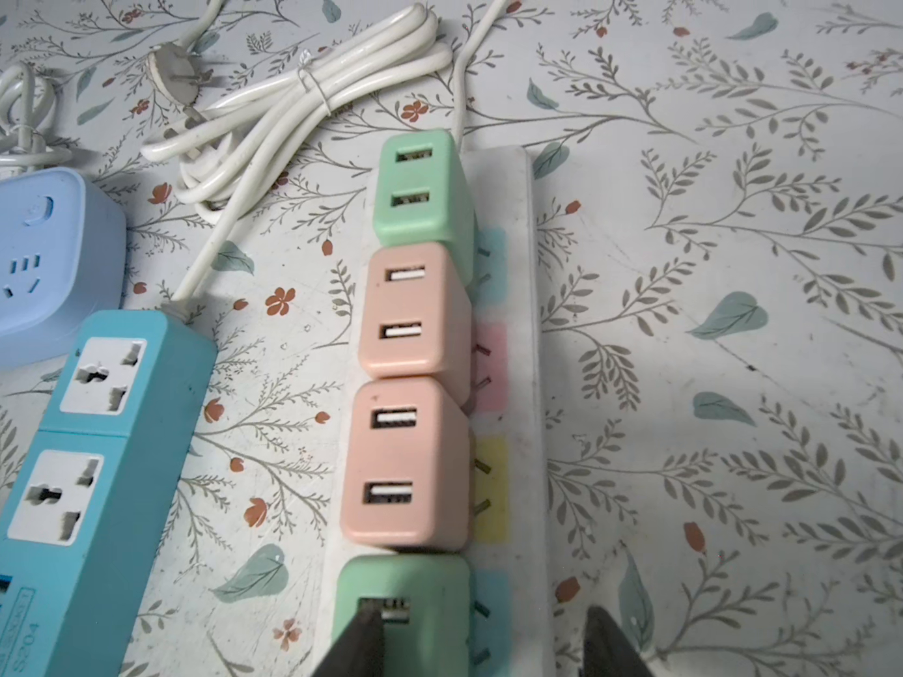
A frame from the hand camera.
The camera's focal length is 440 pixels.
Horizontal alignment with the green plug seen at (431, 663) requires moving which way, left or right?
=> Hmm, left.
